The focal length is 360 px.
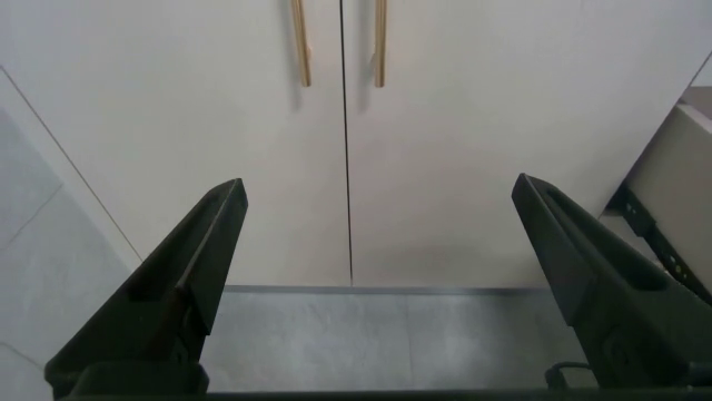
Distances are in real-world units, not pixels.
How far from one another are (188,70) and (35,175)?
263 millimetres

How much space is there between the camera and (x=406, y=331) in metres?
0.69

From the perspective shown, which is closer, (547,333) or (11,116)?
(11,116)

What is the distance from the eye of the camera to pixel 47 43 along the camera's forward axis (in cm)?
35.1

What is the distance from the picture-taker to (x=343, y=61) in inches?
14.13

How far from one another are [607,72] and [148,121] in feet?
1.63

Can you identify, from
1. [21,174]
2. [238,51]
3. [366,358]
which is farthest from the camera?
[366,358]

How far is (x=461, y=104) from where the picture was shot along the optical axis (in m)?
0.39

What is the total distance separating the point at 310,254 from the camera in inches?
22.43

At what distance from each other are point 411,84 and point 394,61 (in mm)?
30

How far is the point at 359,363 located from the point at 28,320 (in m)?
0.49

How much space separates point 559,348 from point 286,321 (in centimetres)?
51.8

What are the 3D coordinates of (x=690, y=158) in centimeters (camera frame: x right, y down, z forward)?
(41.0, -5.8, 44.1)

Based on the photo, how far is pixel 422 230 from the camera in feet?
1.75

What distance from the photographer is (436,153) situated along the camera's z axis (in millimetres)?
435

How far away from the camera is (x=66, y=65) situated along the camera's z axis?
0.36m

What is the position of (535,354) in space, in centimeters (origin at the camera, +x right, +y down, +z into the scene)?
(33.1, 27.6, 66.6)

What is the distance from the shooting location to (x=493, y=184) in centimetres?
47.1

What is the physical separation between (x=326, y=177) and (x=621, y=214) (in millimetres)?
442

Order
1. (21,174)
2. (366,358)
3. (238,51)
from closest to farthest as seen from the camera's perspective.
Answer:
(238,51)
(21,174)
(366,358)

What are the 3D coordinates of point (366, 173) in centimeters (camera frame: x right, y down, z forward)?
(1.2, -4.0, 45.4)

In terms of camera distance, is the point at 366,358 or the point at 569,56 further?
the point at 366,358

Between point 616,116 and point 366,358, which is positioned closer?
point 616,116
